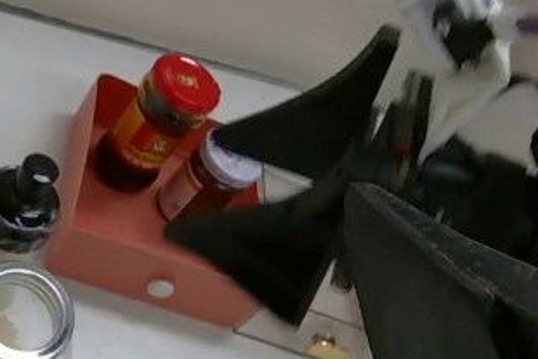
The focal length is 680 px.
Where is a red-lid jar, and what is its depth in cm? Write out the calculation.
Pixel: (179, 91)
Endpoints: (129, 104), (178, 144)
Apparent span = sqrt((178 - 129)**2 + (144 - 104)**2) = 63 px
Physical span ~ 5.5 cm
Distance = focal length * physical span / apparent span = 680 * 5.5 / 63 = 59.4 cm
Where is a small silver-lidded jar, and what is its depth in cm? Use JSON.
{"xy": [6, 354], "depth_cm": 38.1}
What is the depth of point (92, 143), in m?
0.662
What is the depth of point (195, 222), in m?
0.321
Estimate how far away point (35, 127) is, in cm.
64.2
